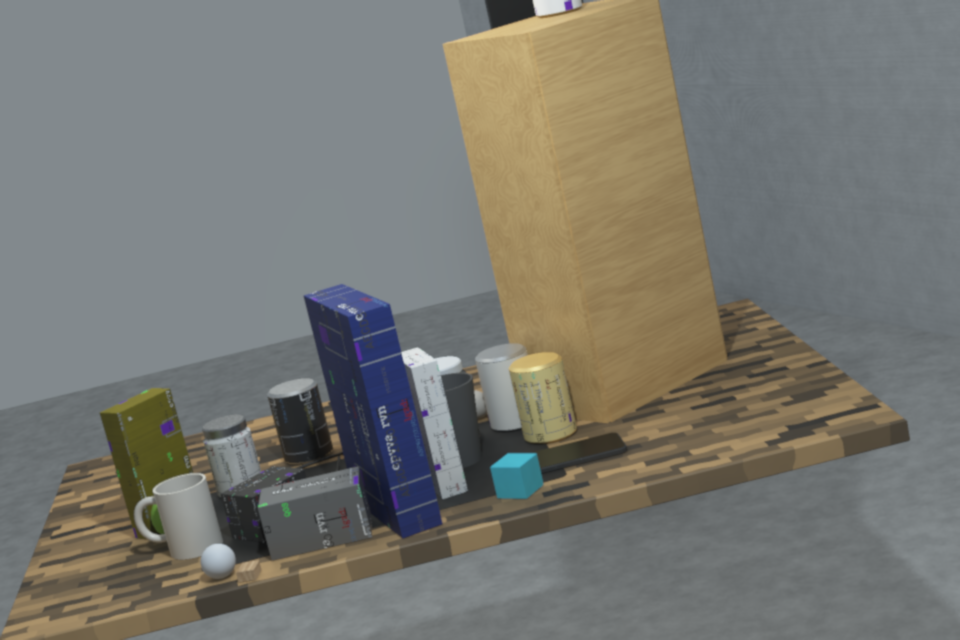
Is point [475, 611] farther from the camera than the block near [248, 571], or is it the other way around?

point [475, 611]

distance point [643, 337] and point [475, 611]
In m, please.

approx. 1.62 metres

Which one is more in the foreground, the box near [145, 447] or point [884, 94]?

the box near [145, 447]

Tell me how far into the scene the mug near [183, 516] sits, measured from the camera. In m, please.

approx. 2.16 metres

How far from the camera would you say point [513, 465] is in m?

approx. 2.12 metres

